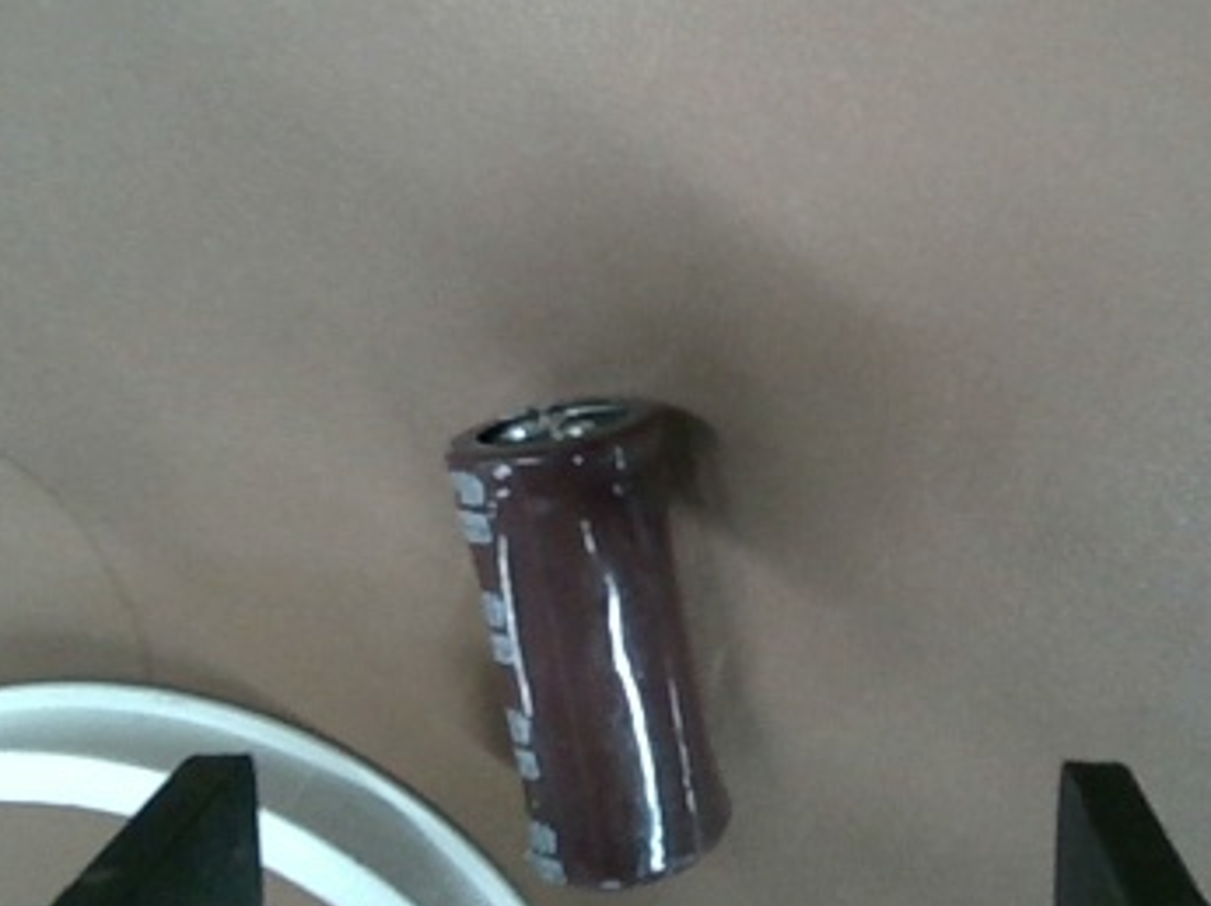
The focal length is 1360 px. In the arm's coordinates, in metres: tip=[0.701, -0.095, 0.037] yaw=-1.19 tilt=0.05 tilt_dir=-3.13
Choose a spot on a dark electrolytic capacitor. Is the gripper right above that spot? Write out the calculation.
Dark electrolytic capacitor: at (565, 484)
Going straight down, the gripper lands at: (667, 774)
Gap right in the image ≈ -0.012 m
Gap up in the image ≈ 0.040 m
Image right, in the arm's axes = (cos(yaw), sin(yaw)) = (cos(-1.19), sin(-1.19)) = (0.372, -0.928)
Image up, in the arm's axes = (-sin(yaw), cos(yaw)) = (0.928, 0.372)
Move = gap right × image right + gap up × image up = -0.012 × (0.372, -0.928) + 0.040 × (0.928, 0.372) = (0.033, 0.026) m
Target = tip + move = (0.701, -0.095) + (0.033, 0.026) = (0.734, -0.069) m
Distance to move = √(0.033² + 0.026²) = 0.042 m
Lined up (within 0.02 m)? 0.042 ≥ 0.02, so no
